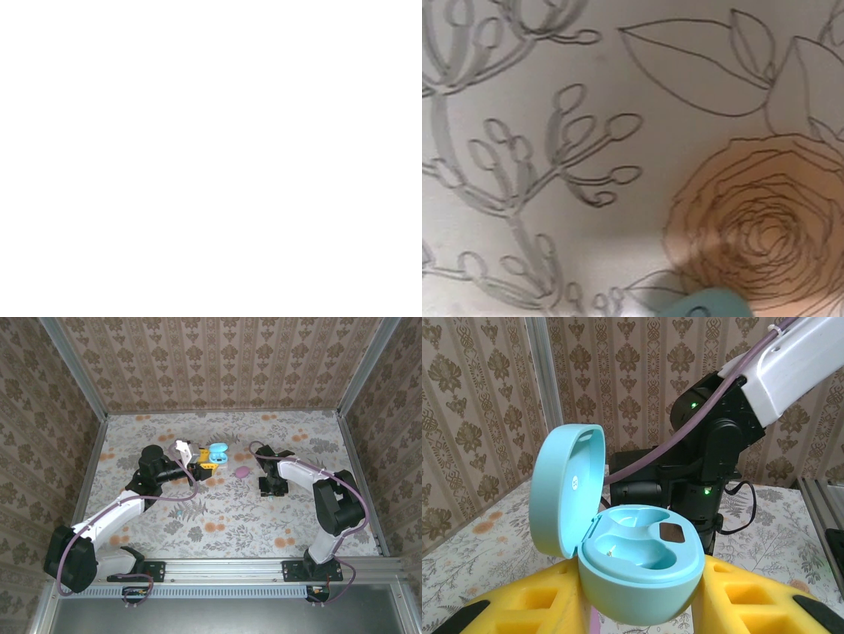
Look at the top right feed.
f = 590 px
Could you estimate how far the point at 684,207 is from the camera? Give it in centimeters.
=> 10 centimeters
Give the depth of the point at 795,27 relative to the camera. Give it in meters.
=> 0.09 meters
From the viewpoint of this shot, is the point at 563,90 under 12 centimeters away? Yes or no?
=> yes
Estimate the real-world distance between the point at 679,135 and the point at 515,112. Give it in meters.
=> 0.03 meters
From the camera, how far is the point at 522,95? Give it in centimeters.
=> 10 centimeters
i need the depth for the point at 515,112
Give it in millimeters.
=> 97 millimeters
